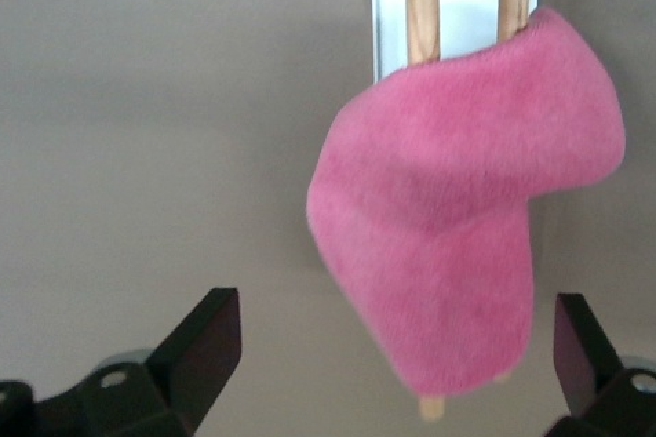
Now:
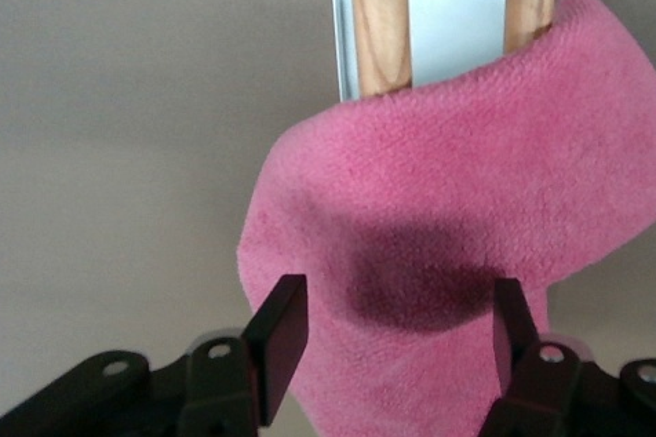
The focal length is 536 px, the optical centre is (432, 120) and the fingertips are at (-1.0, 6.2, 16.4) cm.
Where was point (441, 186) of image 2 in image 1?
[458, 122]
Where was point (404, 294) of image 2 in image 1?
[433, 194]
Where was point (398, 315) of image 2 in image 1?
[429, 209]
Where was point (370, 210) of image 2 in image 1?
[413, 136]
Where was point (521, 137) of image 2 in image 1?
[508, 95]
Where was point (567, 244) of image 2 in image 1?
[538, 170]
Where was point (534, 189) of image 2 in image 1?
[516, 131]
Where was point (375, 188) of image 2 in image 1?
[417, 121]
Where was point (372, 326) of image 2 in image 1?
[411, 219]
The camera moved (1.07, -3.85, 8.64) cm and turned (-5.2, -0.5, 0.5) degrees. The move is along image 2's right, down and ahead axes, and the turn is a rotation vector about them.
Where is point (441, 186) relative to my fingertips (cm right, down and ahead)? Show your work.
Same point in image 1: (458, 122)
Lens distortion: small
Corrected for the turn = (458, 122) rotated by (5.2, 0.5, -0.5) degrees = (463, 73)
Parallax in y = 73 - 186 = -113 px
Pixels from centre = 73 - 120 = -47 px
Depth = (focal length · move down - pixels from centre · move ahead) / parallax = (536 · (-3.85) - (-47) · 8.64) / (-113) = (-2063.6 - (-406.08)) / (-113) = -1657.52 / (-113) = 14.7 cm
Right of the camera = (x - centre x) · depth / focal length = (441 - 432) · 14.7 / 536 = 0.2 cm
Down from the camera = (y - centre y) · depth / focal length = (186 - 120) · 14.7 / 536 = 1.8 cm
From the fingertips = (right, down, depth) - fingertips = (0.2, 1.8, 14.7) - (-1.0, 6.2, 16.4) = (1.2, -4.4, -1.7) cm
Between the fingers? no
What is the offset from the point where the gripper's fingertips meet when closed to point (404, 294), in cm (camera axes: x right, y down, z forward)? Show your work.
Same point in image 1: (433, 194)
Lens distortion: small
Corrected for the turn = (433, 194) rotated by (5.2, 0.5, -0.5) degrees = (438, 145)
Parallax in y = 145 - 294 = -149 px
Pixels from centre = 145 - 120 = 25 px
Depth = (focal length · move down - pixels from centre · move ahead) / parallax = (536 · (-3.85) - 25 · 8.64) / (-149) = (-2063.6 - 216) / (-149) = -2279.6 / (-149) = 15.3 cm
Right of the camera = (x - centre x) · depth / focal length = (404 - 432) · 15.3 / 536 = -0.8 cm
Down from the camera = (y - centre y) · depth / focal length = (294 - 120) · 15.3 / 536 = 5.0 cm
From the fingertips = (right, down, depth) - fingertips = (-0.8, 5.0, 15.3) - (-1.0, 6.2, 16.4) = (0.2, -1.2, -1.1) cm
Between the fingers? maybe
